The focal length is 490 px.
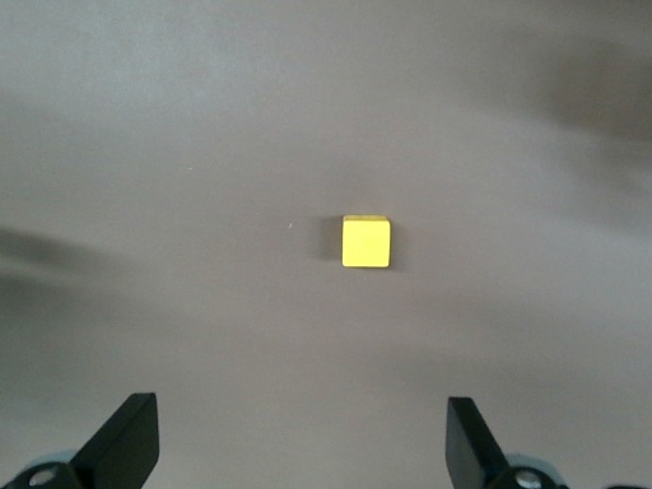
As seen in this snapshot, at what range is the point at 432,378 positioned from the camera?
59.3 centimetres

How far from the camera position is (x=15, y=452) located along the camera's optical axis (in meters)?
0.64

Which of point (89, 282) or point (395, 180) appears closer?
point (395, 180)

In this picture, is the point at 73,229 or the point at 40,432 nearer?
the point at 73,229

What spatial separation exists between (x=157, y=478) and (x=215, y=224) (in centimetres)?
33.4

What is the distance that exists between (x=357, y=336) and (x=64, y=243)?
1.192 ft

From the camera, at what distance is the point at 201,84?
55.0cm

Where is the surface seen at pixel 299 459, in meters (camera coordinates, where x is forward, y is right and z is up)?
(0.619, -0.032, -0.266)

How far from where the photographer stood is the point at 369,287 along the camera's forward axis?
57.9 cm

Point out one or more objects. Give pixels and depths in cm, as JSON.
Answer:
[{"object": "yellow block", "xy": [366, 241], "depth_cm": 51.8}]

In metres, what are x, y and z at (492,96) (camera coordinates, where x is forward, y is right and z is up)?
(0.537, 0.185, 0.165)

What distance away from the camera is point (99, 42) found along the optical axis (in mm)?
547

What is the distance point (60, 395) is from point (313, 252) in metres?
0.36

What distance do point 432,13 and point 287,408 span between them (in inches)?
19.20

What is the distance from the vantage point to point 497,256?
56.6 cm

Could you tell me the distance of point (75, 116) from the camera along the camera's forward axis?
0.56m

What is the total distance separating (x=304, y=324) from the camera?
590mm

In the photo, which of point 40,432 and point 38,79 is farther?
point 40,432
